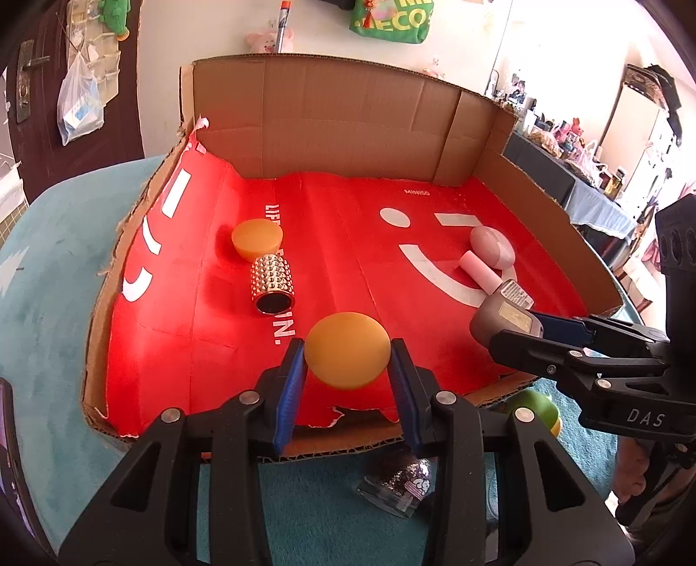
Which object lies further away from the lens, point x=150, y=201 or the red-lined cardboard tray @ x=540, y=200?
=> red-lined cardboard tray @ x=540, y=200
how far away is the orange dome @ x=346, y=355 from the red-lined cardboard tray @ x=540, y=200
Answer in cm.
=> 27
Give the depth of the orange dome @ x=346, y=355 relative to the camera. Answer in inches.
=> 4
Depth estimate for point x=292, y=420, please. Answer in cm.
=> 8
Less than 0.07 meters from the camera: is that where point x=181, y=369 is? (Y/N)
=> N.
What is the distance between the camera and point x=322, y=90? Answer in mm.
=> 212
